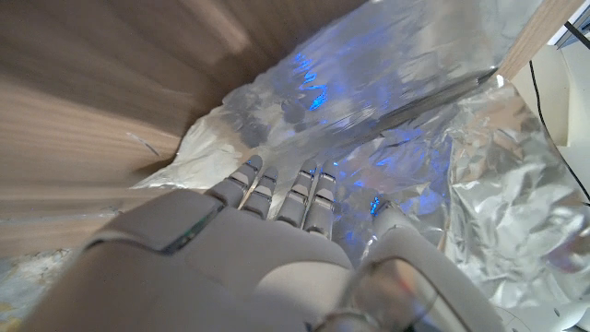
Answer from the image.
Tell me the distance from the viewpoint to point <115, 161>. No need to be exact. Point <115, 161> sits about 6 inches away.
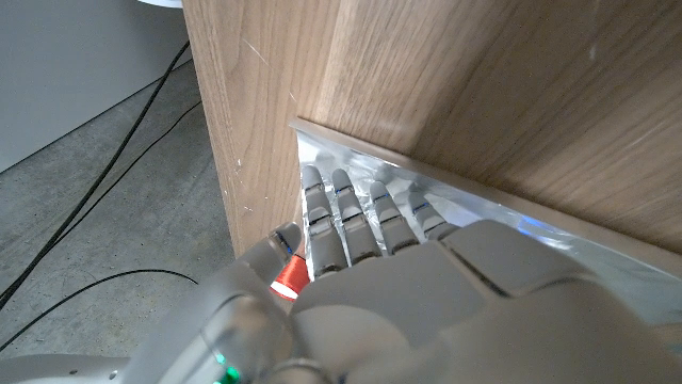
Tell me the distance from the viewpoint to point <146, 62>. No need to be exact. Point <146, 62> sits about 39 inches away.
